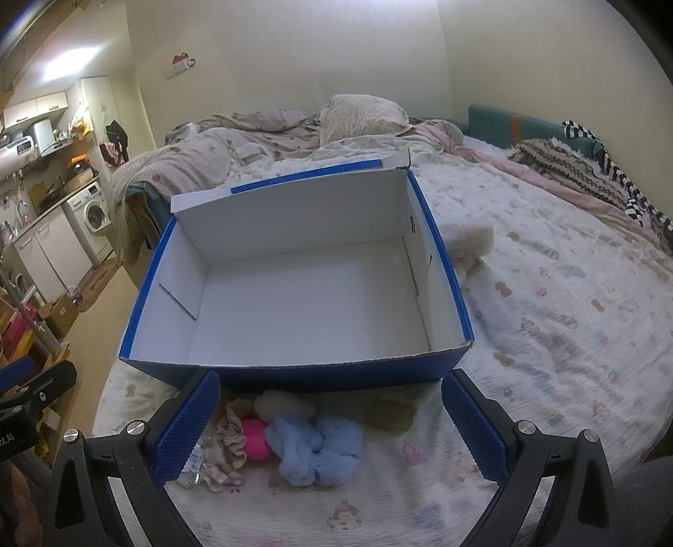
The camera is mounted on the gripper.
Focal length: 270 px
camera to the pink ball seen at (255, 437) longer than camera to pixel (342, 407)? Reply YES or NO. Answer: NO
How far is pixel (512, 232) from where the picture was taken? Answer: About 46.2 cm from the camera.
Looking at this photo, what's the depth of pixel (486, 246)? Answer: Maybe 35.2 cm.
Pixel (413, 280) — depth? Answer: It's 35.3 cm away.
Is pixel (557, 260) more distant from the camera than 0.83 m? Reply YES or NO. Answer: NO
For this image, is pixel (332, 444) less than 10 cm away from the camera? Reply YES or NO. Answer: NO
